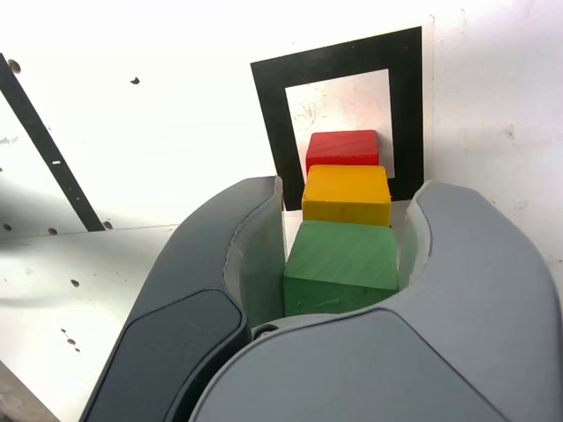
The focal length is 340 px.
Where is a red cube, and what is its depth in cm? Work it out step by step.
Pixel: (343, 148)
Endpoints: (307, 153), (378, 145)
Apparent span = sqrt((378 - 307)**2 + (153 - 145)**2) = 71 px
Physical span ~ 4.1 cm
Depth = focal length * physical span / apparent span = 340 * 4.1 / 71 = 19.6 cm
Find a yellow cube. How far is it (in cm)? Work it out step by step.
Pixel: (347, 194)
Endpoints: (304, 194), (389, 195)
Apparent span = sqrt((389 - 304)**2 + (195 - 194)**2) = 85 px
Physical span ~ 3.9 cm
Depth = focal length * physical span / apparent span = 340 * 3.9 / 85 = 15.6 cm
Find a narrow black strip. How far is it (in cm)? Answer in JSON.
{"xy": [44, 141], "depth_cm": 26.7}
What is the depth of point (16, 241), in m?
0.339
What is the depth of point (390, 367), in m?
0.053
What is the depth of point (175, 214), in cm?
28.2
